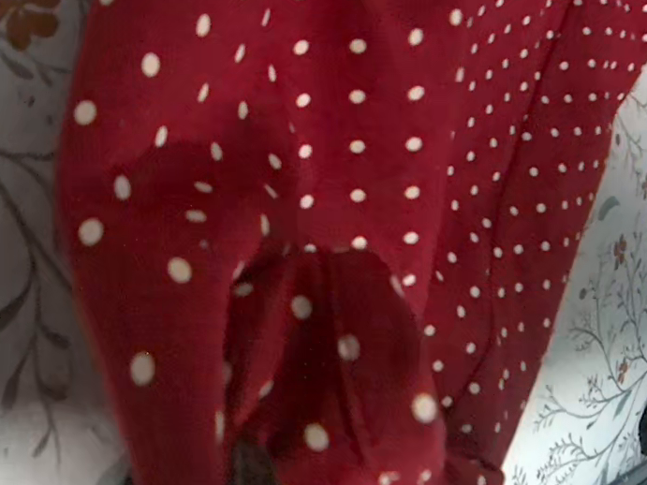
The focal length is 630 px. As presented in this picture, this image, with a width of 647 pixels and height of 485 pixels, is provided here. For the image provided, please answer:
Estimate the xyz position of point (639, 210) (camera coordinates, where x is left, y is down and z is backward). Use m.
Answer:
(-0.175, -0.022, -0.411)

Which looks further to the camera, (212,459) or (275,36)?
(275,36)

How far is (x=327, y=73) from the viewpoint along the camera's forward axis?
6.12 inches

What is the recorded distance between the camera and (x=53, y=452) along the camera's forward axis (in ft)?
0.435

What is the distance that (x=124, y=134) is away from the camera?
0.106 m

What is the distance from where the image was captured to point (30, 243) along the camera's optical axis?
117mm

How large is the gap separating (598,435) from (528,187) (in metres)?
0.208

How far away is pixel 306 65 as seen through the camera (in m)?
0.152

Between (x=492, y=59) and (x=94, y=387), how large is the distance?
167 millimetres

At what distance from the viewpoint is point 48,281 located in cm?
12.2

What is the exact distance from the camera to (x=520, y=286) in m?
0.273

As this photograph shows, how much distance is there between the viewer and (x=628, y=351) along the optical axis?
43.8 cm

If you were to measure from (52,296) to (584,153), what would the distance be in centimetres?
23.4

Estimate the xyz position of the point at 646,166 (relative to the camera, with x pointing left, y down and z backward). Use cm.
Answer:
(-17.9, -4.5, -40.6)

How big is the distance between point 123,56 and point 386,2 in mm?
76

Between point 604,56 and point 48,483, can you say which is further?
point 604,56

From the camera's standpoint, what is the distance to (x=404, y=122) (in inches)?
6.59

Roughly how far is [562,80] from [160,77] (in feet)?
0.672

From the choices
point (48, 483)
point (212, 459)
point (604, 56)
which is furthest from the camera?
point (604, 56)

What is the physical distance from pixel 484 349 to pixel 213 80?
0.170 meters

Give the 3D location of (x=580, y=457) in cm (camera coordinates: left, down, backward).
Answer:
(-13.2, 10.4, -40.2)

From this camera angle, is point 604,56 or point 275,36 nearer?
point 275,36

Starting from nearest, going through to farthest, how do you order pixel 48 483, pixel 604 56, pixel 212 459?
pixel 212 459 → pixel 48 483 → pixel 604 56
